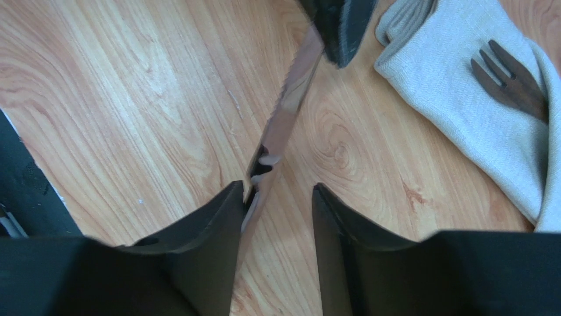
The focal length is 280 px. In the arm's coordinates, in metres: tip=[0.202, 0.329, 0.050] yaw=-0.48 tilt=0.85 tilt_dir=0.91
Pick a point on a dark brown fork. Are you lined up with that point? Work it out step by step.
Dark brown fork: at (517, 93)
Where the gripper would land, going straight down: (267, 182)
Offset right in the image ≈ 0.165 m
Offset up in the image ≈ 0.056 m
Image right, in the arm's axes = (cos(yaw), sin(yaw)) = (cos(-0.48), sin(-0.48)) = (0.887, -0.462)
Image up, in the arm's axes = (-sin(yaw), cos(yaw)) = (0.462, 0.887)
Move = offset right × image right + offset up × image up = 0.165 × (0.887, -0.462) + 0.056 × (0.462, 0.887) = (0.172, -0.027) m
New position = tip + move = (0.202, 0.329) + (0.172, -0.027) = (0.374, 0.302) m
Length of the move = √(0.172² + (-0.027)²) = 0.174 m
Lined up (within 0.02 m)? 0.174 ≥ 0.02, so no
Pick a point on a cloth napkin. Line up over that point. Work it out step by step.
Cloth napkin: at (433, 32)
Where the gripper would land, going straight down: (267, 182)
Offset right in the image ≈ 0.094 m
Offset up in the image ≈ 0.088 m
Image right, in the arm's axes = (cos(yaw), sin(yaw)) = (cos(-0.48), sin(-0.48)) = (0.887, -0.462)
Image up, in the arm's axes = (-sin(yaw), cos(yaw)) = (0.462, 0.887)
Move = offset right × image right + offset up × image up = 0.094 × (0.887, -0.462) + 0.088 × (0.462, 0.887) = (0.124, 0.035) m
New position = tip + move = (0.202, 0.329) + (0.124, 0.035) = (0.326, 0.364) m
Length of the move = √(0.124² + 0.035²) = 0.129 m
Lined up before the move (within 0.02 m)? 0.129 ≥ 0.02, so no
